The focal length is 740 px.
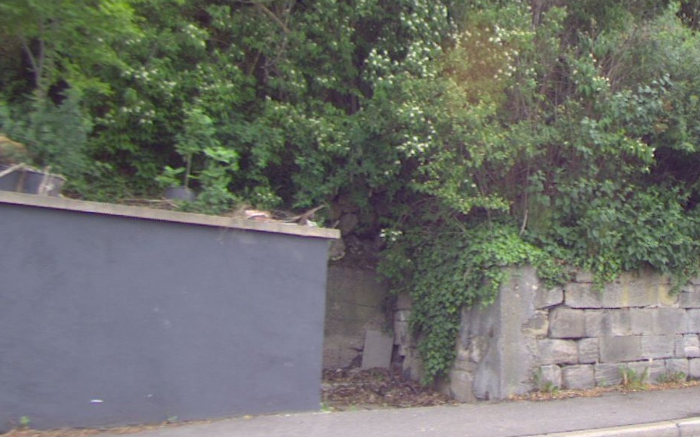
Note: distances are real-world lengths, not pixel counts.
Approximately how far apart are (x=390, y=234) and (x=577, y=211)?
2278 mm

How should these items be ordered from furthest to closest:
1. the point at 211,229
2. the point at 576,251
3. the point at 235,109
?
the point at 235,109 → the point at 576,251 → the point at 211,229

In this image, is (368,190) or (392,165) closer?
(392,165)

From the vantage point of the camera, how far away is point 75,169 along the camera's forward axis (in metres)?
7.60

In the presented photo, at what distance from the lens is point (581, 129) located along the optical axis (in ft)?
26.2

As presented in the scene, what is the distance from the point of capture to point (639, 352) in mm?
8480

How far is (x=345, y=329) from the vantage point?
33.3 feet

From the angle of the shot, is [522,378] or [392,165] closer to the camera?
[522,378]

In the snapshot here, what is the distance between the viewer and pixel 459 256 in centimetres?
823

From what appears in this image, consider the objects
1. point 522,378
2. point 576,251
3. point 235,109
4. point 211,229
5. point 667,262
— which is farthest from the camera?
point 235,109

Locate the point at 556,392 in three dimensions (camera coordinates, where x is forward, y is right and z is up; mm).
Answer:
(7553, 2181, -1760)

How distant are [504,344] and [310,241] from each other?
2.35m

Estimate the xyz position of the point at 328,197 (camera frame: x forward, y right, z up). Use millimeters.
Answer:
(10350, -262, 272)

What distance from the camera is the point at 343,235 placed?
35.2 ft

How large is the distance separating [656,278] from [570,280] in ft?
4.77

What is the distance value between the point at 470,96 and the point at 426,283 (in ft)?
7.89

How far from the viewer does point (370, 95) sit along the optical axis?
9698mm

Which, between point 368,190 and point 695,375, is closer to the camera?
point 695,375

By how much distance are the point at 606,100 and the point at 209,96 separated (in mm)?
4660

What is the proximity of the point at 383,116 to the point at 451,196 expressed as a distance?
5.39ft

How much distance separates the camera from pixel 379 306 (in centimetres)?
1034

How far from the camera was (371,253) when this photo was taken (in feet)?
34.7

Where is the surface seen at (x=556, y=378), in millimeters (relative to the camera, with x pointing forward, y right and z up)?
(7871, 2272, -1682)
